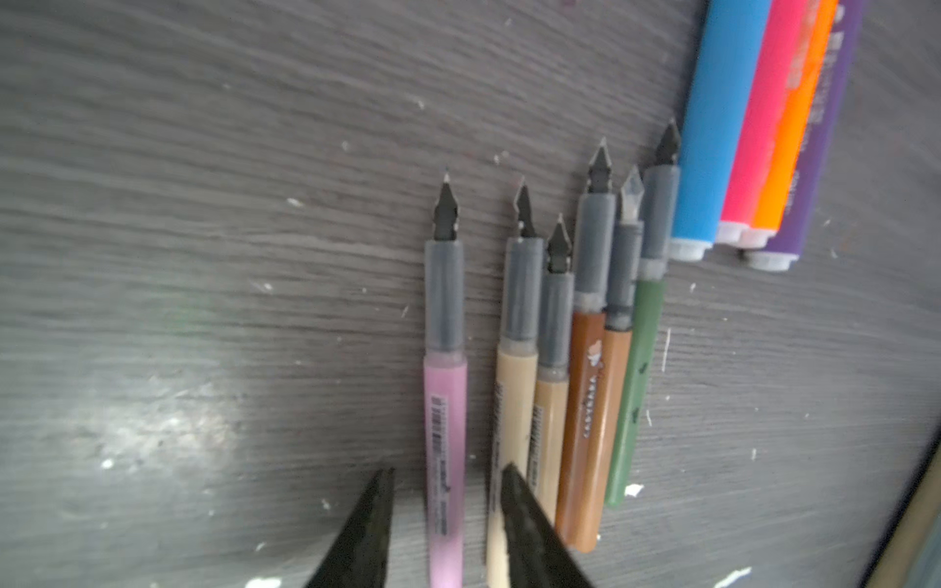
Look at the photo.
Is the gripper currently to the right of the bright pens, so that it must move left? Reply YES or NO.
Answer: NO
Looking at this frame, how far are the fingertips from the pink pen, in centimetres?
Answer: 2.4 cm
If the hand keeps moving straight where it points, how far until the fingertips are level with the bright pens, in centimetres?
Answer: 5.2 cm
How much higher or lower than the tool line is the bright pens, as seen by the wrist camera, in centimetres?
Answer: 8.6 cm up
